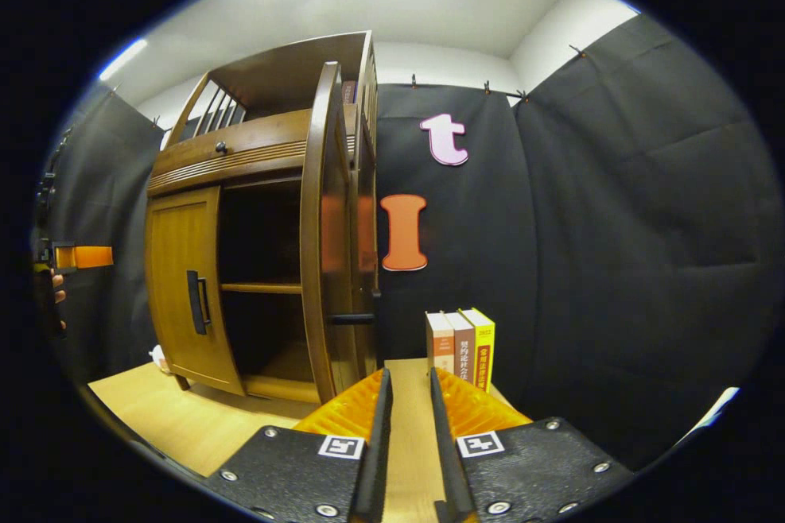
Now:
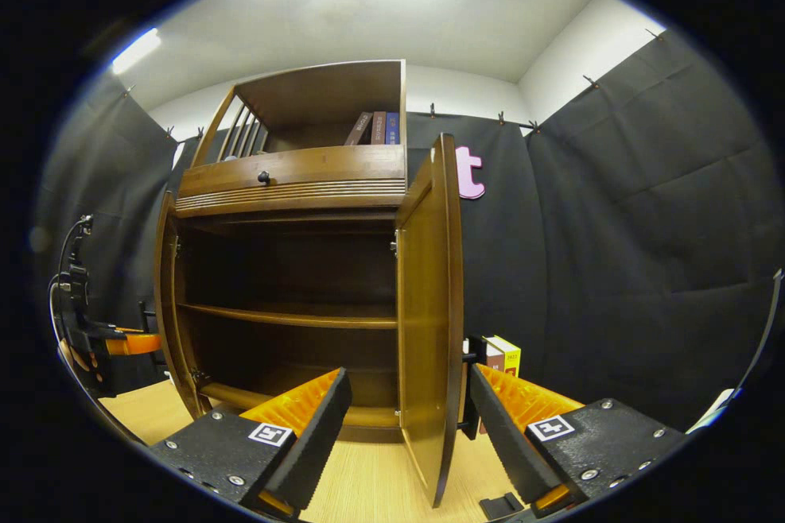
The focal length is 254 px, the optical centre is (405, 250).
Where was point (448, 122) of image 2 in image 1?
[429, 91]
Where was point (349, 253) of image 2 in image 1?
hidden
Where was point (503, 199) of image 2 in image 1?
[489, 167]
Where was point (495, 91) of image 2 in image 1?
[484, 64]
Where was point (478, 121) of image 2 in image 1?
[462, 90]
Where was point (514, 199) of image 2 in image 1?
[501, 168]
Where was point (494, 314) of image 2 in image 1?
[480, 288]
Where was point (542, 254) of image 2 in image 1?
[532, 225]
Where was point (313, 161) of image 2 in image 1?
[269, 127]
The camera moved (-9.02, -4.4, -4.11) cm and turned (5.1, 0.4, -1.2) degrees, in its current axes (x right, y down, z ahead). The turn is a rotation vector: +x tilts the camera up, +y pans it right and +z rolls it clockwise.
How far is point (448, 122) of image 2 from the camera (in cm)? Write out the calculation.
Match in image 1: (429, 91)
Lens distortion: too large to triangulate
Depth: about 119.2 cm
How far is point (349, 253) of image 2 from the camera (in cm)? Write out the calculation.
Match in image 1: hidden, so can't triangulate
Depth: about 85.1 cm
